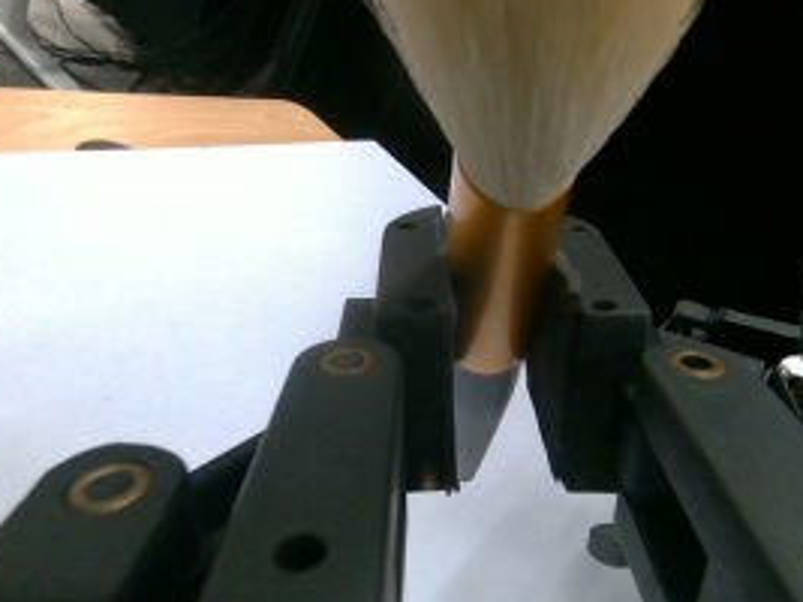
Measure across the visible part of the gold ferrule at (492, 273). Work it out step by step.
Real size ~ 1.4 cm
Edge pixels: (448, 264), (540, 283)
Size in the image = sqrt((540 - 448)**2 + (283 - 264)**2) = 94 px
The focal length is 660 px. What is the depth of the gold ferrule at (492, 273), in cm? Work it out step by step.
Distance = focal length * real size / size in the image = 660 * 1.4 / 94 = 9.8 cm
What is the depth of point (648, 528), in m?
0.083
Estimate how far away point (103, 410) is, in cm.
27.1
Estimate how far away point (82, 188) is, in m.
0.369
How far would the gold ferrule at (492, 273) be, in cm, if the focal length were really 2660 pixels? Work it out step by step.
Distance = focal length * real size / size in the image = 2660 * 1.4 / 94 = 39.6 cm
